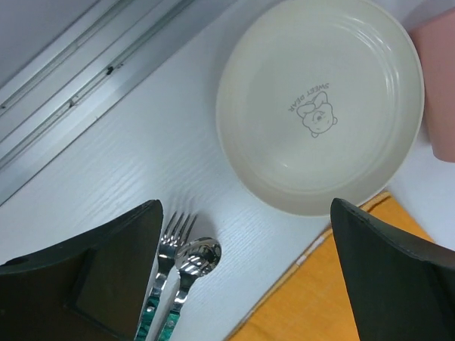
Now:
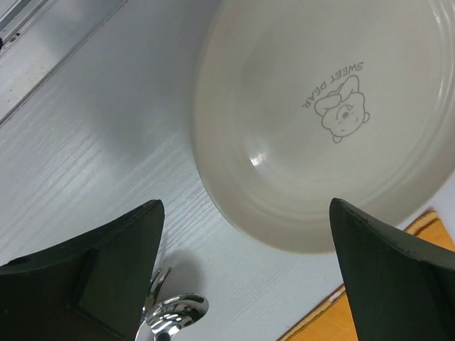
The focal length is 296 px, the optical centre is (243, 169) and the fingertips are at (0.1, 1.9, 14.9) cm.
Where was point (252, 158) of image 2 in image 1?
[255, 145]
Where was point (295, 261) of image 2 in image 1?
[289, 218]
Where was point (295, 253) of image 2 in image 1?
[288, 213]
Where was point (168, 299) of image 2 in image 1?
[194, 240]
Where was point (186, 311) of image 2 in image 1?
[204, 252]
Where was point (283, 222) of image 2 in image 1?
[279, 195]
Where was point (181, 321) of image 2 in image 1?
[200, 266]
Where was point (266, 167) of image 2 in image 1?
[265, 154]
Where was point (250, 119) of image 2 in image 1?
[253, 118]
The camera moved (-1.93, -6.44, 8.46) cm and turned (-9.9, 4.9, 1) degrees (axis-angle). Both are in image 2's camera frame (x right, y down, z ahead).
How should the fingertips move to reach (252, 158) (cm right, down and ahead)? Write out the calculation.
Same point in image 1: (255, 145)
Lens distortion: small
Corrected for the turn = (255, 145) rotated by (9.9, -4.9, -1) degrees = (229, 92)
Disparity in y = 92 - 158 = -66 px
Pixels from centre = 92 - 169 = -77 px
Depth = (focal length · move down - pixels from centre · move ahead) / disparity = (296 · (-6.44) - (-77) · 8.46) / (-66) = (-1906.24 - (-651.42)) / (-66) = -1254.82 / (-66) = 19.0 cm
Right of the camera = (x - centre x) · depth / focal length = (252 - 243) · 19.0 / 296 = 0.6 cm
Down from the camera = (y - centre y) · depth / focal length = (158 - 169) · 19.0 / 296 = -0.7 cm
From the fingertips = (right, down, depth) - fingertips = (0.6, -0.7, 19.0) - (0.1, 1.9, 14.9) = (0.5, -2.6, 4.1) cm
Between the fingers? no
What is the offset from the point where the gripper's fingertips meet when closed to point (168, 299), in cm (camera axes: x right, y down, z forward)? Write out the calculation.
Same point in image 1: (194, 240)
Lens distortion: small
Corrected for the turn = (194, 240) rotated by (9.9, -4.9, -1) degrees = (170, 189)
Disparity in y = 189 - 299 = -110 px
Pixels from centre = 189 - 169 = 20 px
Depth = (focal length · move down - pixels from centre · move ahead) / disparity = (296 · (-6.44) - 20 · 8.46) / (-110) = (-1906.24 - 169.2) / (-110) = -2075.44 / (-110) = 18.9 cm
Right of the camera = (x - centre x) · depth / focal length = (168 - 243) · 18.9 / 296 = -4.8 cm
Down from the camera = (y - centre y) · depth / focal length = (299 - 169) · 18.9 / 296 = 8.3 cm
From the fingertips = (right, down, depth) - fingertips = (-4.8, 8.3, 18.9) - (0.1, 1.9, 14.9) = (-4.9, 6.4, 4.0) cm
Between the fingers? no
